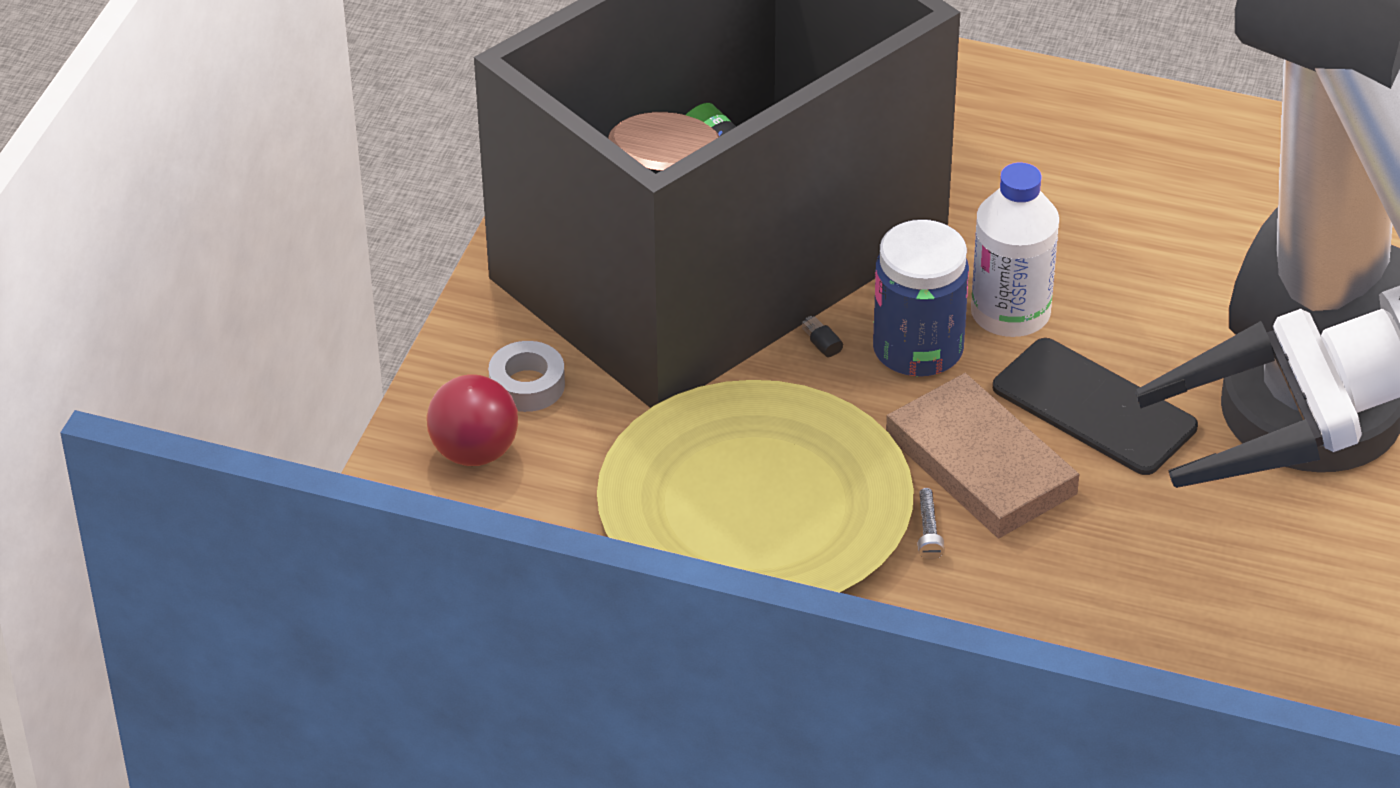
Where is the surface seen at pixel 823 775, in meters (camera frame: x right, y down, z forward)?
(0.073, 0.225, 2.050)

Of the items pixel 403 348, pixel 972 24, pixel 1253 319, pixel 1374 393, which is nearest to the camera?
pixel 1374 393

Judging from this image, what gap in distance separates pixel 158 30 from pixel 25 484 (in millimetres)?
371

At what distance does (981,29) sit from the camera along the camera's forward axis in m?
4.087

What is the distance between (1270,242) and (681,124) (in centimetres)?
44.3

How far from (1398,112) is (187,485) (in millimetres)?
796

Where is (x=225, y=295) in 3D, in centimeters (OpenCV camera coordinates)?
(-40.8, -8.5, 298.2)

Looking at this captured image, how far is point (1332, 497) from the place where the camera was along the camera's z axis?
8.239 feet

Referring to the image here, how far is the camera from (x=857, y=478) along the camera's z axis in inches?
99.09

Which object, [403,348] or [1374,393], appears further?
[403,348]

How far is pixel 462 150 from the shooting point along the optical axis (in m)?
3.939

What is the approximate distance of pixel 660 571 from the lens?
1.977 metres

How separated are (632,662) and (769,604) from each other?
116 millimetres

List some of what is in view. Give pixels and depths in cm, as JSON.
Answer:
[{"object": "plate", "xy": [760, 482], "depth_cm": 252.0}]

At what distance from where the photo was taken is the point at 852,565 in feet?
8.038

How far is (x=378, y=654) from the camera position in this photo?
2108 millimetres

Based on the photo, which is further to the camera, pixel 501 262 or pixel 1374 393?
pixel 501 262

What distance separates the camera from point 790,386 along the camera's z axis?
2.574 metres
